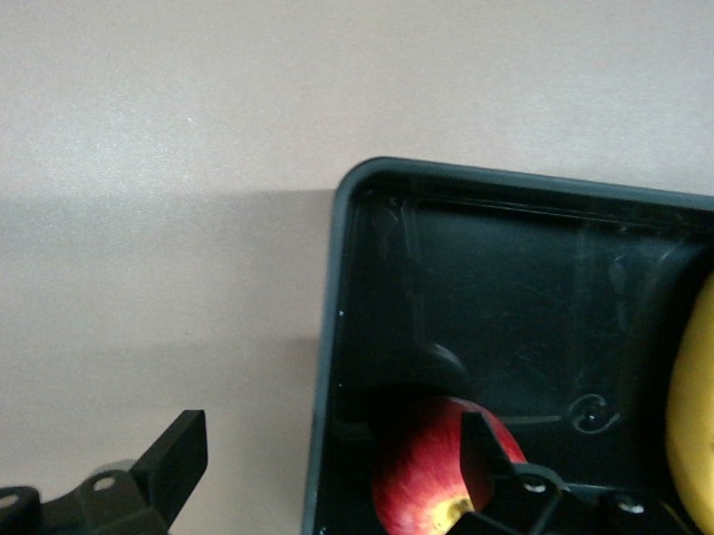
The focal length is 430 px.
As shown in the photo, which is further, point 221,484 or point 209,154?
point 221,484

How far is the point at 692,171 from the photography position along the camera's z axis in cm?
22.6

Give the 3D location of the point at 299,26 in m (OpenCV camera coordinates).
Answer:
(-0.029, -0.116, 0.203)

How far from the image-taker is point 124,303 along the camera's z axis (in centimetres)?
22.5

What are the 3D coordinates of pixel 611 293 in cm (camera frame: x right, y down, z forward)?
(13.8, 1.2, 23.5)

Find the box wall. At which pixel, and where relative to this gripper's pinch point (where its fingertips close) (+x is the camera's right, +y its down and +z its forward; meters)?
[330,323], offset (0.002, -0.047, -0.039)

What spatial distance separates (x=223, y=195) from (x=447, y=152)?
0.377 feet

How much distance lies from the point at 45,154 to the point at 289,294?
137mm

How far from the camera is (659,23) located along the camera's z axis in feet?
0.691

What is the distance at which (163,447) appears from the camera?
12.3 centimetres

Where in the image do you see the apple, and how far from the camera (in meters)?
[418, 482], 0.179 meters

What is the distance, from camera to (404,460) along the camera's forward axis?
185 mm

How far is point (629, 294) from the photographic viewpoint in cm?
23.6

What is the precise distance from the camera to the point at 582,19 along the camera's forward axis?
208mm

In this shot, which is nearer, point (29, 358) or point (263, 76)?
point (263, 76)

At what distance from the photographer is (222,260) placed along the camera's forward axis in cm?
22.3

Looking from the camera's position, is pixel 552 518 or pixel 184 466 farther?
pixel 184 466

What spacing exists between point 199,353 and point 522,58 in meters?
0.225

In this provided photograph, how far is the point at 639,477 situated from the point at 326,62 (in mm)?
297
